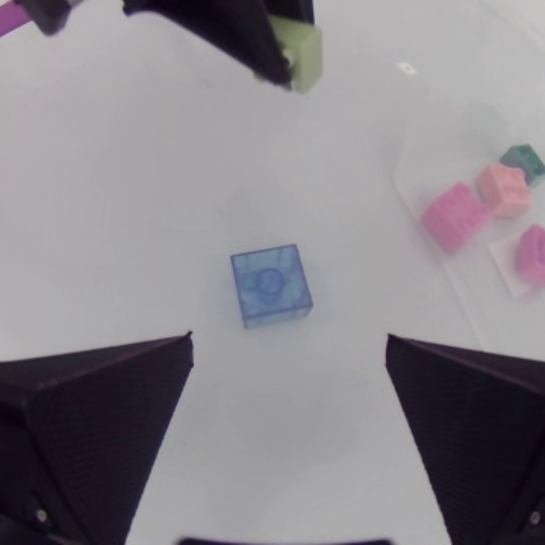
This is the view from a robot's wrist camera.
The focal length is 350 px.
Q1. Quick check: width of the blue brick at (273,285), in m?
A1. 0.031

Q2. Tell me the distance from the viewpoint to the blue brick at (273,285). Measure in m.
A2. 0.155

